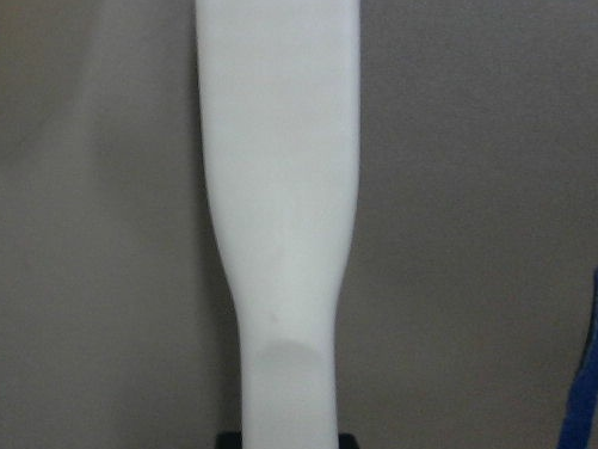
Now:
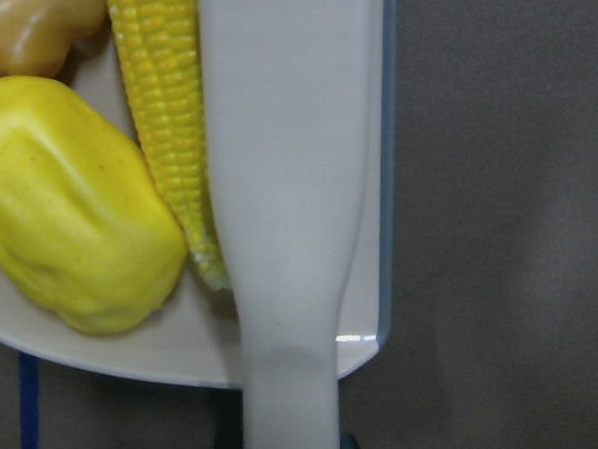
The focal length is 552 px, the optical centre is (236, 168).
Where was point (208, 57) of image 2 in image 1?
moved
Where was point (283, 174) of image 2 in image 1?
moved
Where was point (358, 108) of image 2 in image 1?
moved
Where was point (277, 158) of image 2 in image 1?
moved
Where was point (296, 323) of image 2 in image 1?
moved
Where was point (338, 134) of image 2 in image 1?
moved
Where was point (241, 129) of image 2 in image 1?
moved
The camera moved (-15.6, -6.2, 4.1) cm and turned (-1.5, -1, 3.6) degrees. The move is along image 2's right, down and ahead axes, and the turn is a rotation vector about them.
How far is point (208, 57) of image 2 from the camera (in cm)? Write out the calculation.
In image 1: it moved, so can't triangulate
Depth by eye: about 12.6 cm
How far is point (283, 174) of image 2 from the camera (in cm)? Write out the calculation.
In image 1: it moved, so can't triangulate
Depth by eye: about 12.6 cm
